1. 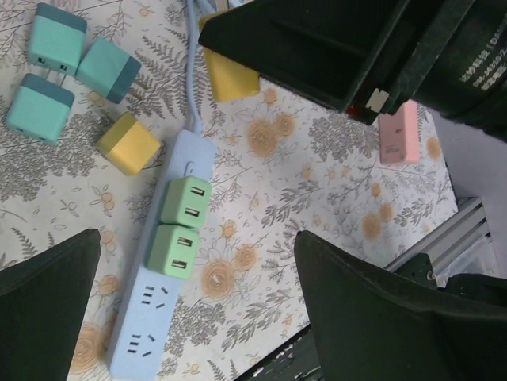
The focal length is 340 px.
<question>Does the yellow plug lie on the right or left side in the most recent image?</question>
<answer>left</answer>
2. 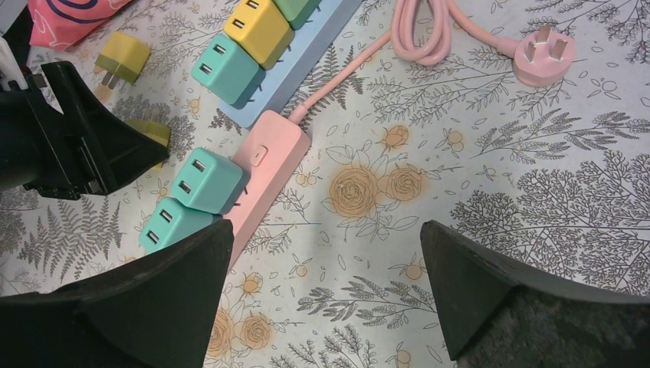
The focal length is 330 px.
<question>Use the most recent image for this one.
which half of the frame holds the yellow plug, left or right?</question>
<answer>left</answer>
